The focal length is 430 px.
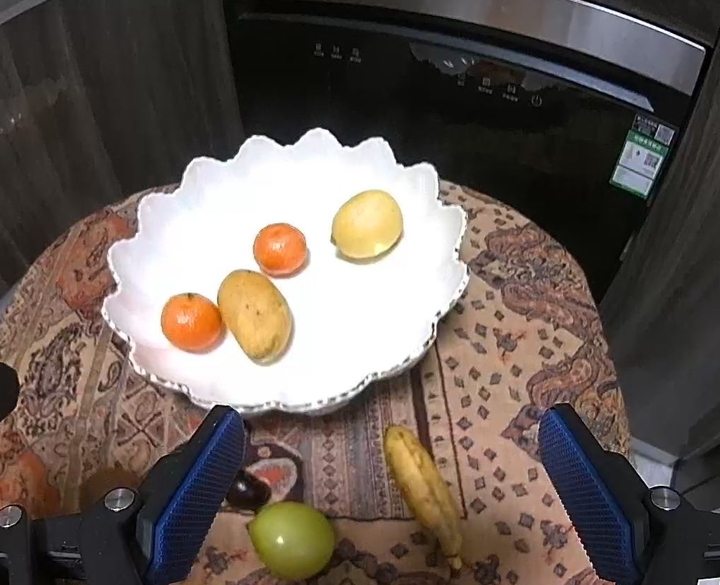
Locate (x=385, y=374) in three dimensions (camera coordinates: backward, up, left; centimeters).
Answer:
(-25.3, -4.8, -1.5)

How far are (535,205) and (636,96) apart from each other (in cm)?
18.1

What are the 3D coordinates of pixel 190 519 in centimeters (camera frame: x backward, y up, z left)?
(-7.7, -4.7, 3.6)

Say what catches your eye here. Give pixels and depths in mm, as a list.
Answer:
- shiny green fruit [291,540]: 206 mm

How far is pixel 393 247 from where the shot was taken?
37.4cm

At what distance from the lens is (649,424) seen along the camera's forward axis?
0.600 m

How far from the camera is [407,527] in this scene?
242 mm

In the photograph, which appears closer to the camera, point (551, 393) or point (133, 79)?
point (551, 393)

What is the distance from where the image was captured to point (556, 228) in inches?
18.48

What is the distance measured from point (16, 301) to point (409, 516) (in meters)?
0.451

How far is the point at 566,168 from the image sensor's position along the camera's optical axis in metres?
0.409

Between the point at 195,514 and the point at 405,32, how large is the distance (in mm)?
470

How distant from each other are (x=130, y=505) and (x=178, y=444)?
0.237m

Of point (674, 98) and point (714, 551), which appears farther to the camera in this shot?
point (674, 98)

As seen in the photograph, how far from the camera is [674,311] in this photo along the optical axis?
0.434 meters

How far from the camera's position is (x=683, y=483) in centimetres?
58.8

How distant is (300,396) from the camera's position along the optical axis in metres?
0.290

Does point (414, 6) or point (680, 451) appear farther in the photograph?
point (680, 451)
